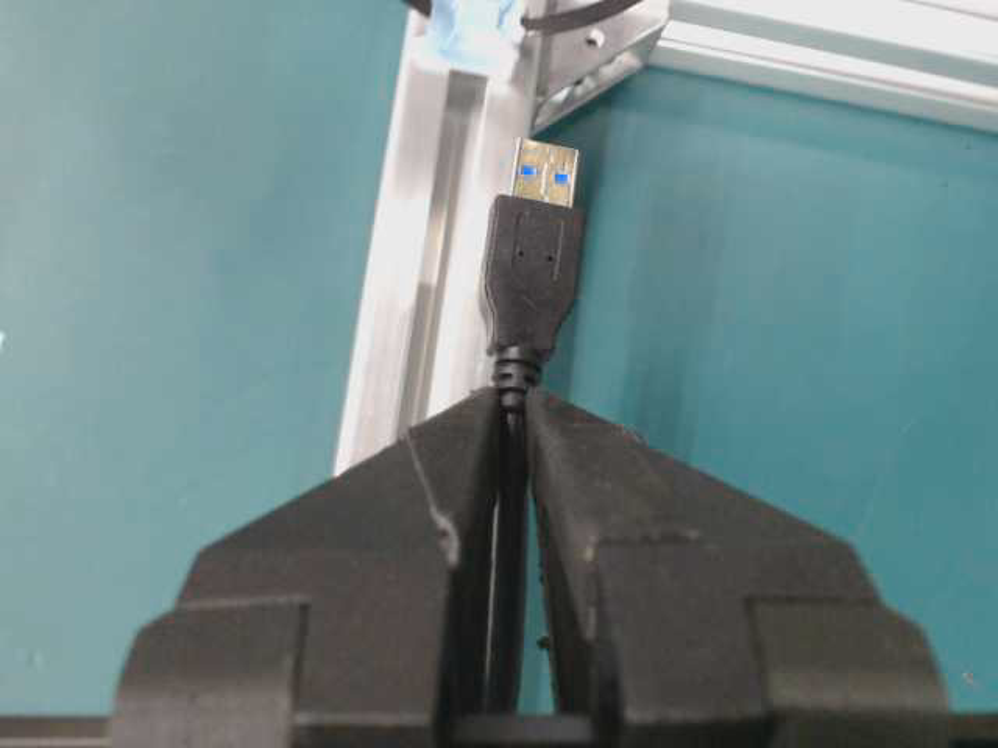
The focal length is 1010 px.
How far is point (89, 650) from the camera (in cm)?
20.6
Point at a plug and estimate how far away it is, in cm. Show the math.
Position in the image: (530, 265)
Edge pixels: (487, 263), (579, 271)
Apparent span = √((579 - 487)² + (271 - 263)²) = 92 px
True span ≈ 1.5 cm
Depth = focal length · true span / apparent span = 1010 · 1.5 / 92 = 16.5 cm
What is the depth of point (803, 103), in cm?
26.0
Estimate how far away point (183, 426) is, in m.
0.219
